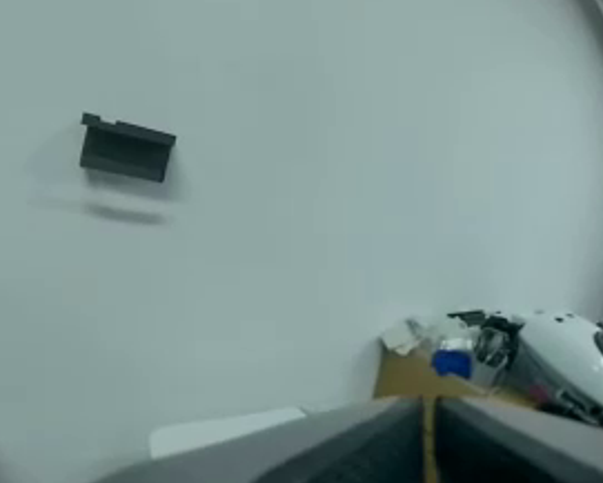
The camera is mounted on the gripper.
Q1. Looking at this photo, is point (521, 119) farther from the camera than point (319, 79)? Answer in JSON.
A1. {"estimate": true}

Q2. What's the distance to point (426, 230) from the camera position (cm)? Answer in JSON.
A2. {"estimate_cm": 109.9}

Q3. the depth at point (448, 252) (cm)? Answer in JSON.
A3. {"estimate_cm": 117.5}

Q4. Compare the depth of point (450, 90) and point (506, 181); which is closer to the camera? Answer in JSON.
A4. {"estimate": "point (450, 90)"}

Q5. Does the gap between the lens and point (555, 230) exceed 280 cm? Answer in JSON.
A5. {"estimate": false}

